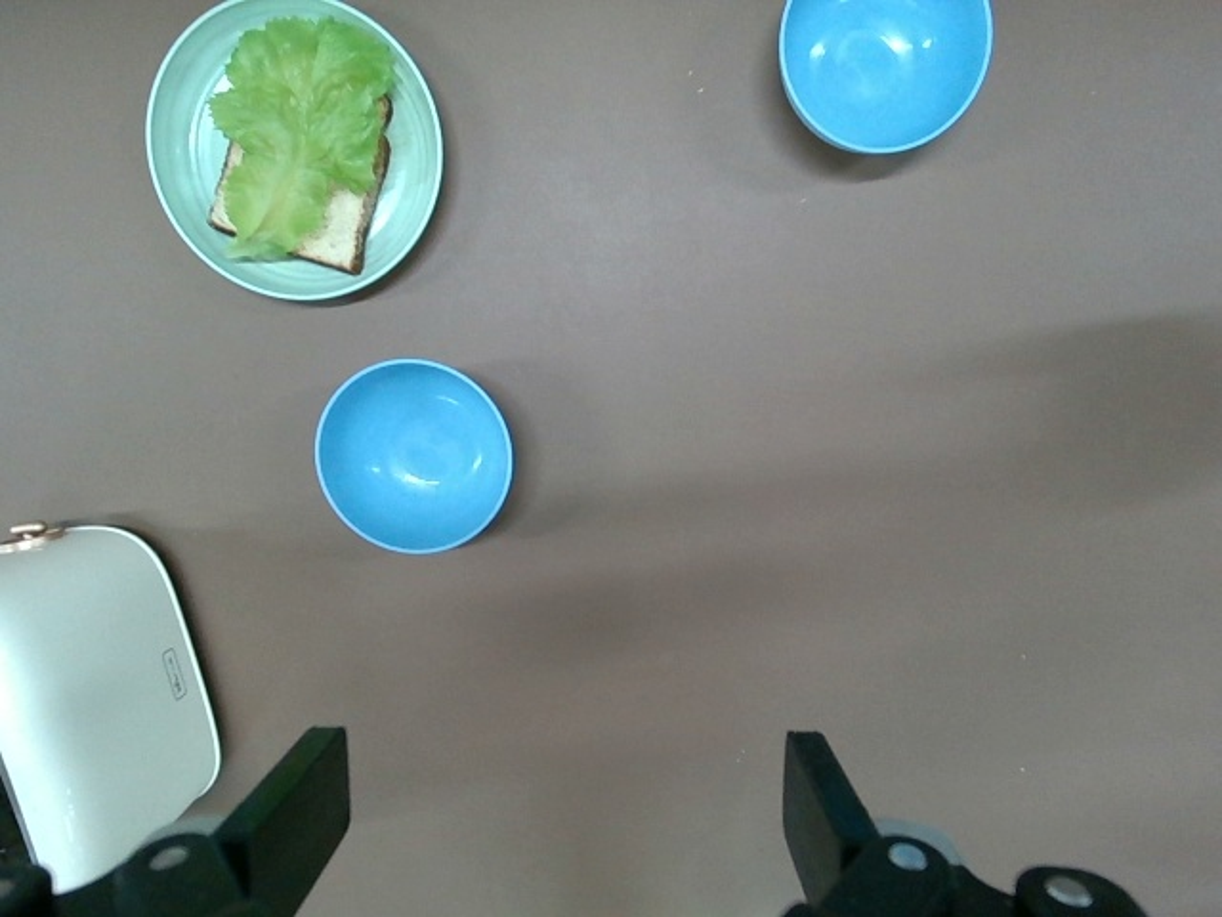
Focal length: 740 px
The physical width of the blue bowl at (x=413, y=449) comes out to thirteen centimetres.
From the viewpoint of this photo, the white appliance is forty-seven centimetres away.
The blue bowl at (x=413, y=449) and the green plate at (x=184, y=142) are twenty-six centimetres apart.
